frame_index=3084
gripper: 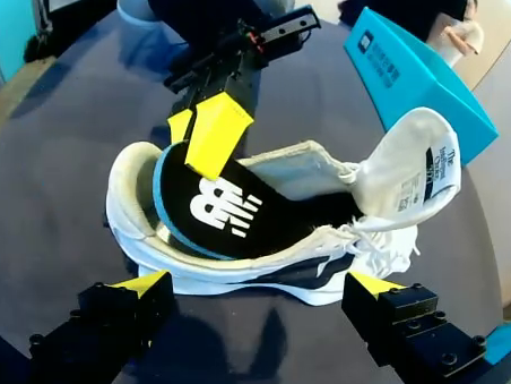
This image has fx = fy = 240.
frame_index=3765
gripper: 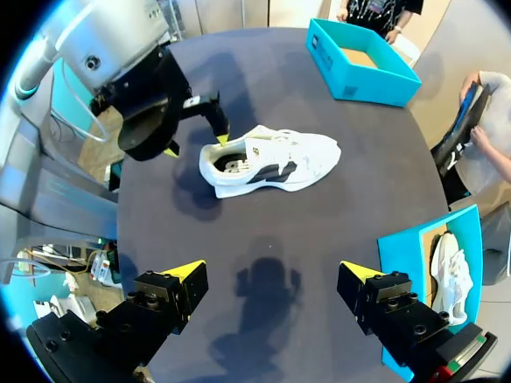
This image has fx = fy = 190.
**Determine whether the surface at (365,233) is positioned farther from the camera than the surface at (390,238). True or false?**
True

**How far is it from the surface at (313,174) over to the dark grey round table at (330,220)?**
10.5 cm

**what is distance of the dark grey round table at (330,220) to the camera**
36.5 cm

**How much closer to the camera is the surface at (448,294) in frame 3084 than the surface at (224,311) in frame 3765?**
7.6 cm

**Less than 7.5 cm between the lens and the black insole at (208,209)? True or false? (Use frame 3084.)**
False

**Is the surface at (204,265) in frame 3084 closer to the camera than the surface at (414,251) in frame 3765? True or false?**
True

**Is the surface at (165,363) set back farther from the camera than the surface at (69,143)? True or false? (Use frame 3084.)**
False

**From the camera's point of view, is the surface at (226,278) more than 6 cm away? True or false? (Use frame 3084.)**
True

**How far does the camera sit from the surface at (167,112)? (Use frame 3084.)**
27.4 cm

